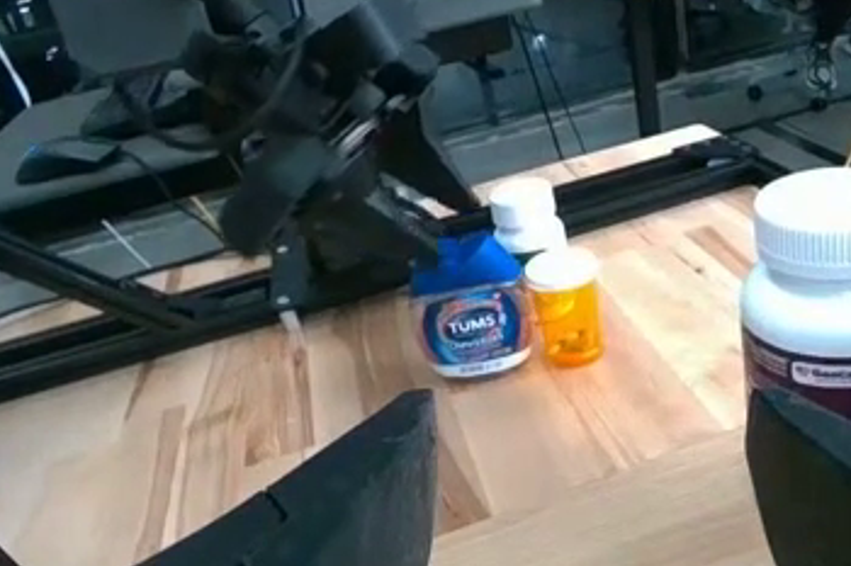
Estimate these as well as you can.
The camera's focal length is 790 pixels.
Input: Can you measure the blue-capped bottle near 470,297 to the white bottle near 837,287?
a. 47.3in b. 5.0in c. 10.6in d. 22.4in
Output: c
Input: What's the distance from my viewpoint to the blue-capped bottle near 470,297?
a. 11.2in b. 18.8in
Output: b
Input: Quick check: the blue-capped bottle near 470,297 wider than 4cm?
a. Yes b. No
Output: a
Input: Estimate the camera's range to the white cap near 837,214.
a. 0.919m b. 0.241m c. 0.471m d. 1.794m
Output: b
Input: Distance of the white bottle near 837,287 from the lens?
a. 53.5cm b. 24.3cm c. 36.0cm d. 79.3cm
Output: b
